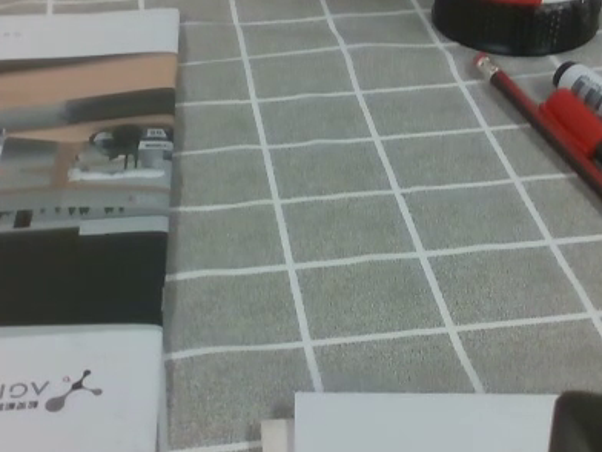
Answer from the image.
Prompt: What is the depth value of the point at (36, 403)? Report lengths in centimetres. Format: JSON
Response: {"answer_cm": 27.9}

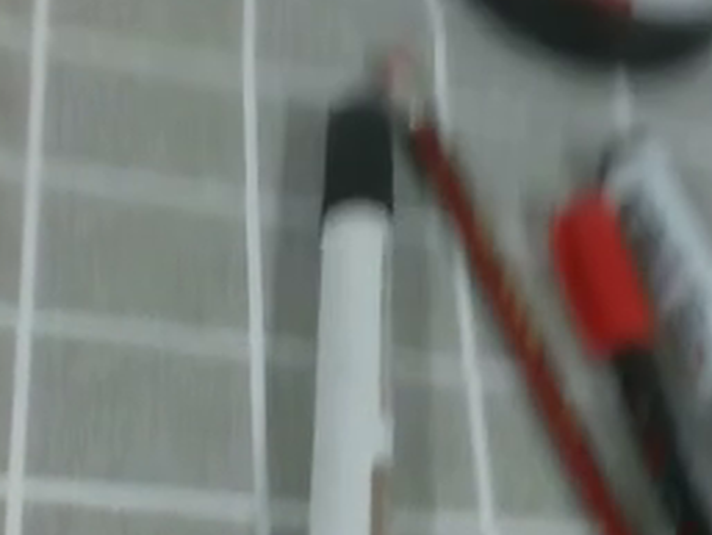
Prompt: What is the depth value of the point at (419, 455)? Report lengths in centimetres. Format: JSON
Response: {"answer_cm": 34.4}

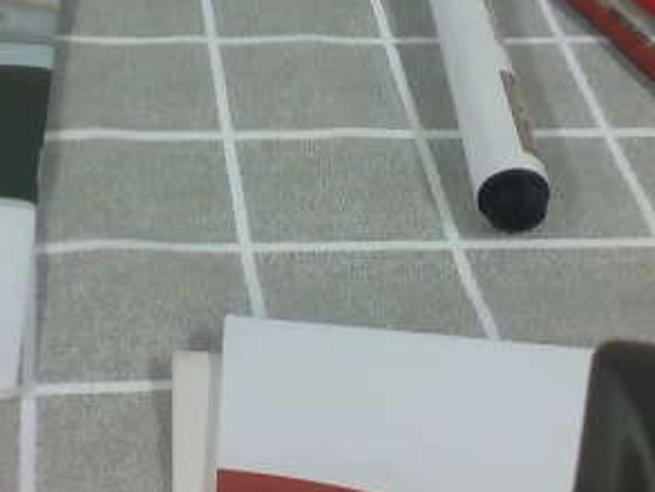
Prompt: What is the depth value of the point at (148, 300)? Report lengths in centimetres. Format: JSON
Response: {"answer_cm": 28.8}

